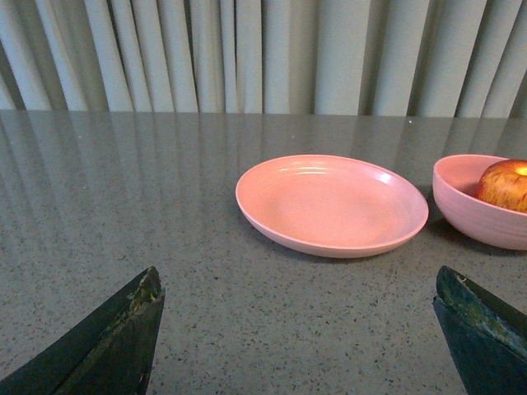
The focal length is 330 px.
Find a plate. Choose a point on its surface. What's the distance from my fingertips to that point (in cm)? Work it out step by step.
Where the fingertips would meet: pixel (291, 271), depth ≈ 10.2 cm
Plate: pixel (329, 206), depth ≈ 35.3 cm
Forward = object depth − fingertip depth = 35.3 − 10.2 = 25.1 cm
Right of the fingertips ≈ 6.2 cm
Down from the fingertips ≈ -1.6 cm
Straight-line distance = √(forward² + right² + down²) = √(25.1² + 6.2² + (-1.6)²) = 25.9 cm
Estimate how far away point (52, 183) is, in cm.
40.6
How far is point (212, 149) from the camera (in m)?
0.520
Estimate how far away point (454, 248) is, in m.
0.302
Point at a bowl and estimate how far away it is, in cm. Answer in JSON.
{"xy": [482, 217], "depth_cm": 26.5}
